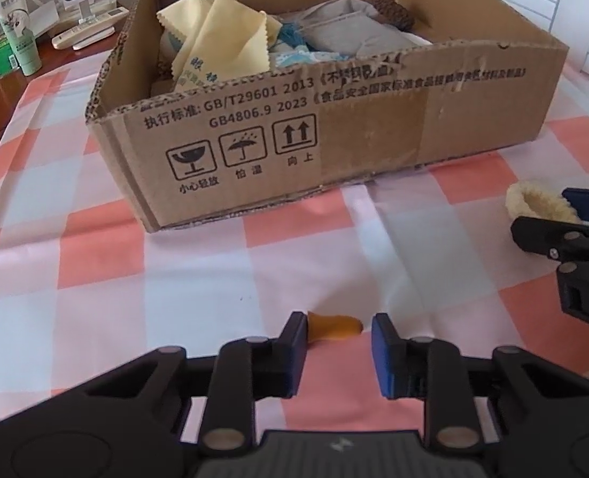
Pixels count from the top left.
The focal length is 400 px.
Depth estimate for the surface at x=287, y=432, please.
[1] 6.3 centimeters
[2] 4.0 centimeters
[1] 6.3 centimeters
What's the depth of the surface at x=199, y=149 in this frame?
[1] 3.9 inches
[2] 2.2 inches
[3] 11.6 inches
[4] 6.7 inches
[4] 6.7 inches
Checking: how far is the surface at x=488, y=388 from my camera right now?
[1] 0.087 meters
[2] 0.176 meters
[1] 0.087 meters
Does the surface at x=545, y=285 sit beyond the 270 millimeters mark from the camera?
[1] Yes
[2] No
[2] No
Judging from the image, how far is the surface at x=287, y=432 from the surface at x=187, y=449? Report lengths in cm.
1.8 centimeters
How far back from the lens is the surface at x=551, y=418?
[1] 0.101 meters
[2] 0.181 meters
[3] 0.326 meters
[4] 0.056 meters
[4] 0.056 meters
